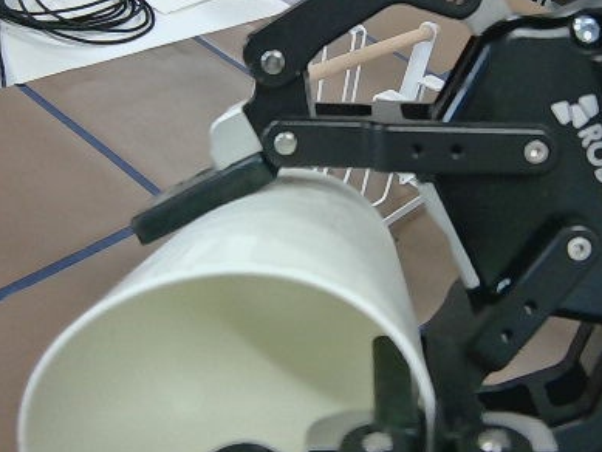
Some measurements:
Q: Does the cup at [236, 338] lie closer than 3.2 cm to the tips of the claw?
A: Nope
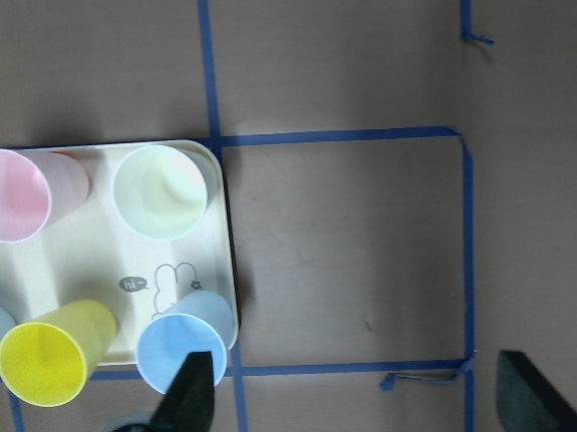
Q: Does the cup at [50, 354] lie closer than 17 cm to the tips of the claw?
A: Nope
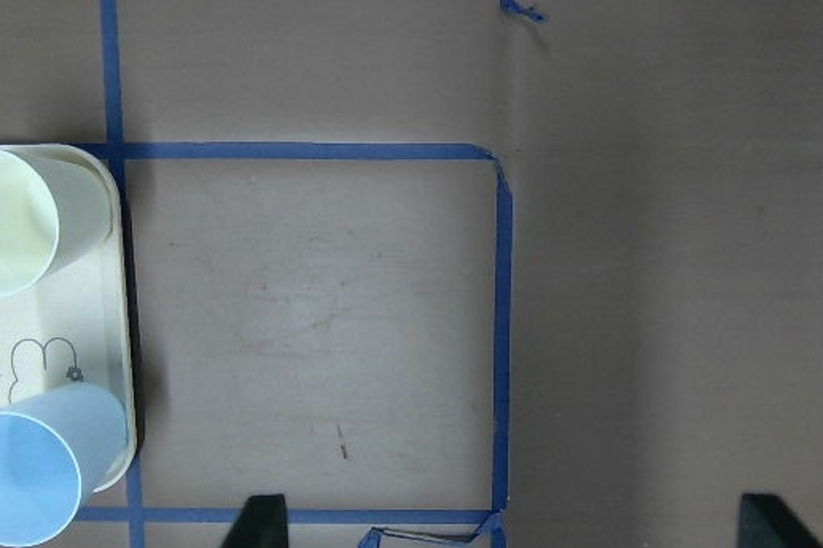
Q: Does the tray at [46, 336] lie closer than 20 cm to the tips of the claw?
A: Nope
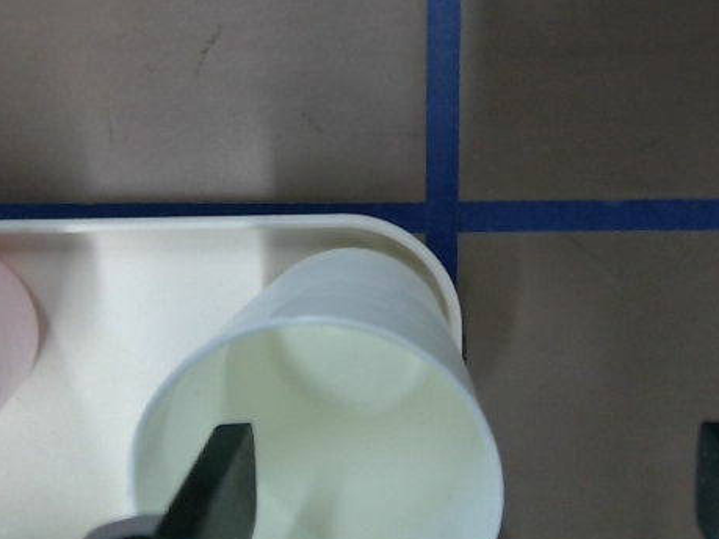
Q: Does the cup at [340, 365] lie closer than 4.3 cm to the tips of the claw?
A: Nope
